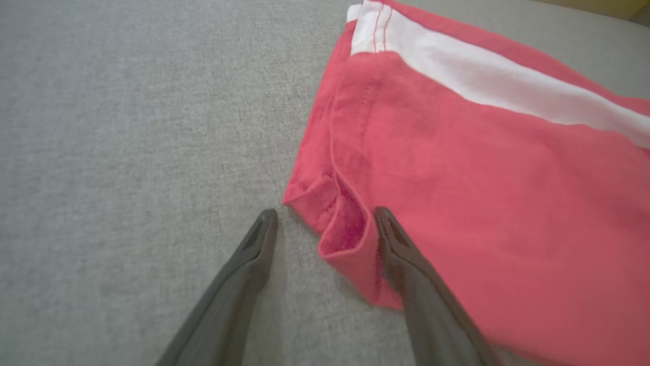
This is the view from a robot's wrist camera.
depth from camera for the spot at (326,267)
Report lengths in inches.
approx. 3.7 in
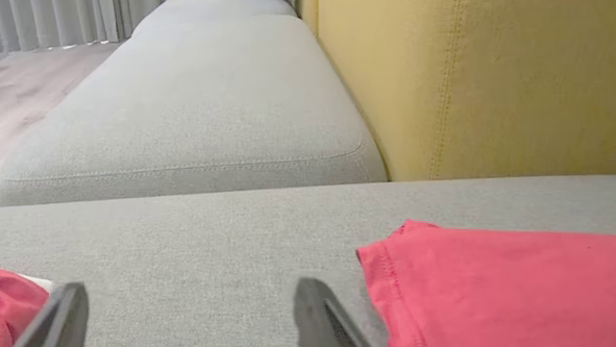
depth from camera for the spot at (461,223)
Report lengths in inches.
approx. 17.0 in
